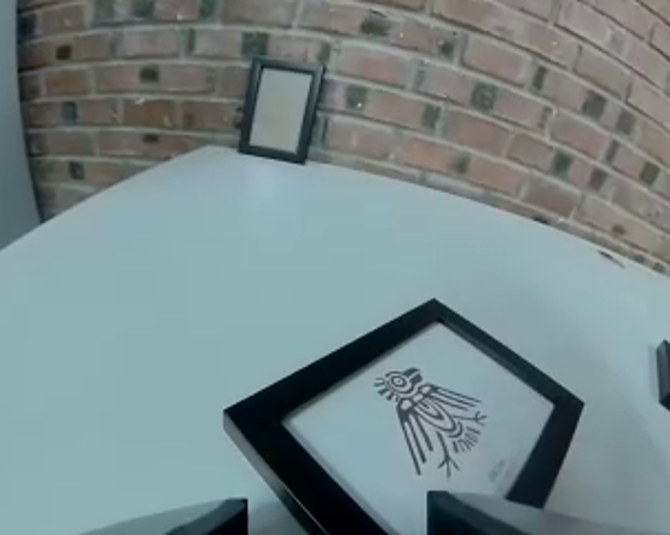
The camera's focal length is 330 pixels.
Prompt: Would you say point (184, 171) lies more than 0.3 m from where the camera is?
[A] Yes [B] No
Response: [A] Yes

